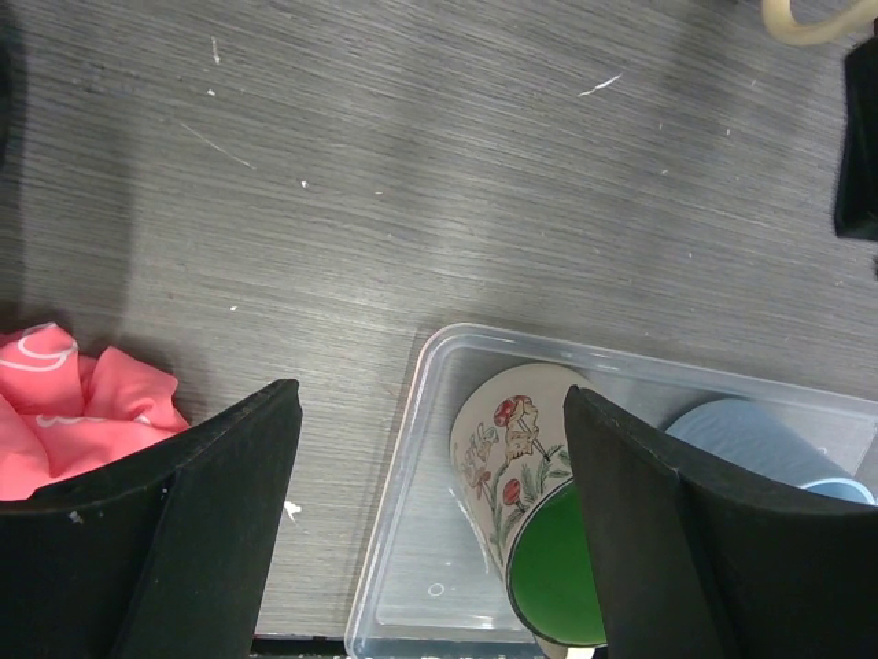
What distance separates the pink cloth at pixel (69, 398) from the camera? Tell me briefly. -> About 0.248m from the camera.
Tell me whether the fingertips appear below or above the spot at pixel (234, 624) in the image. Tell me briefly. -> The fingertips appear above the spot at pixel (234, 624) in the image.
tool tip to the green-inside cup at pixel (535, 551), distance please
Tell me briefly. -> Something like 0.118m.
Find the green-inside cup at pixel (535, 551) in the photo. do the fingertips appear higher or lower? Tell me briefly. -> In the photo, the fingertips appear higher than the green-inside cup at pixel (535, 551).
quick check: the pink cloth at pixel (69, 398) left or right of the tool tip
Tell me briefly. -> Left, that's it.
